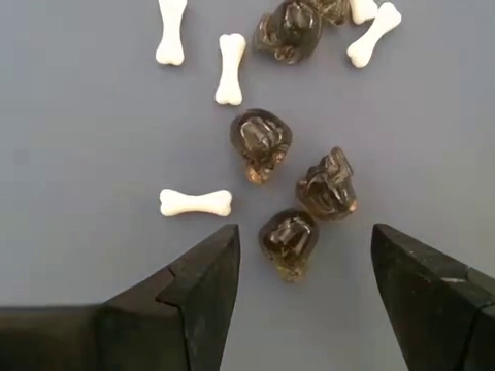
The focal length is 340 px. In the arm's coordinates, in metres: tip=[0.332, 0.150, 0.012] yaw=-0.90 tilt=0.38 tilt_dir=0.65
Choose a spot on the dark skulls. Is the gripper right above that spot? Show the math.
Dark skulls: at (289, 244)
Where the gripper would land: (308, 242)
Gap right in the image ≈ -0.007 m
Gap up in the image ≈ -0.001 m
Image right, in the arm's axes = (cos(yaw), sin(yaw)) = (cos(-0.90), sin(-0.90)) = (0.622, -0.783)
Image up, in the arm's axes = (-sin(yaw), cos(yaw)) = (0.783, 0.622)
Move = gap right · image right + gap up · image up = -0.007 · (0.622, -0.783) + (-0.001) · (0.783, 0.622) = (-0.005, 0.005) m
New position = tip + move = (0.332, 0.150) + (-0.005, 0.005) = (0.327, 0.155) m
Length of the move = √((-0.005)² + 0.005²) = 0.007 m
Lined up (within 0.02 m)? 0.007 < 0.02, so yes
